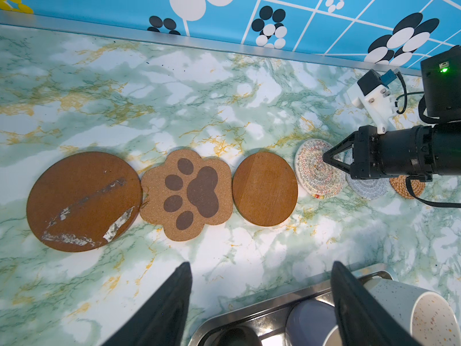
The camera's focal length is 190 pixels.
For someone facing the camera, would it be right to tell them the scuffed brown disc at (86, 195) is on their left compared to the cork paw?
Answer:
No
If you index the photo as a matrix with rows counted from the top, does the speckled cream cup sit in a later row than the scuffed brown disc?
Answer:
Yes
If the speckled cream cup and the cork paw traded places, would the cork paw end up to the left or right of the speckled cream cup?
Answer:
Right
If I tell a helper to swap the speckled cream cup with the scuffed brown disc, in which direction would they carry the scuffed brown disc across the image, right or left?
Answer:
Right
